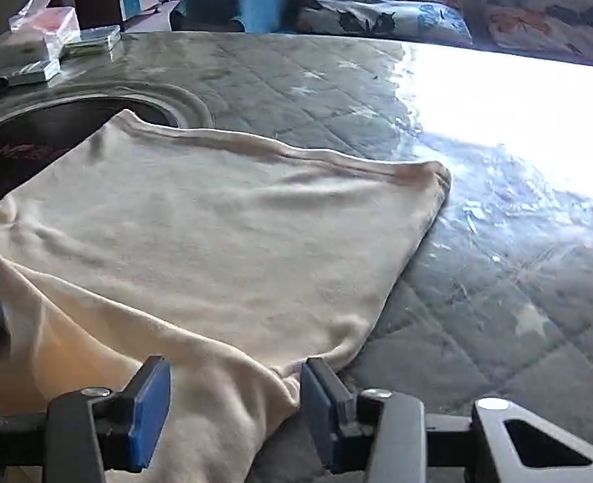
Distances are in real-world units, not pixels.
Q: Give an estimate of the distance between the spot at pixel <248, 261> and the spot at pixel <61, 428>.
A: 22 cm
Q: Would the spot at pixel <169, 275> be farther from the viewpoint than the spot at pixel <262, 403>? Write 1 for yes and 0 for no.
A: 1
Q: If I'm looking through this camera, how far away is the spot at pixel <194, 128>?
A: 44 cm
